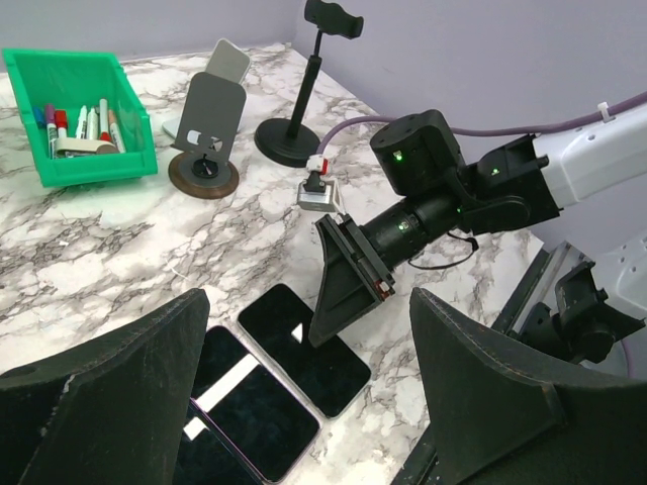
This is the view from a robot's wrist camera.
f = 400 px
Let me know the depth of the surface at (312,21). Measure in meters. 0.499 meters.
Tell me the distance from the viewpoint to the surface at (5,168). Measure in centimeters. 44.6 centimeters.
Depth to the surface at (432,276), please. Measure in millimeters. 573 millimeters.
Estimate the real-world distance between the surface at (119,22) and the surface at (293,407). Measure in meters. 0.641 meters.
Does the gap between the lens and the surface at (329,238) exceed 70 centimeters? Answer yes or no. No.
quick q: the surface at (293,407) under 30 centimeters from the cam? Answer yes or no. No.
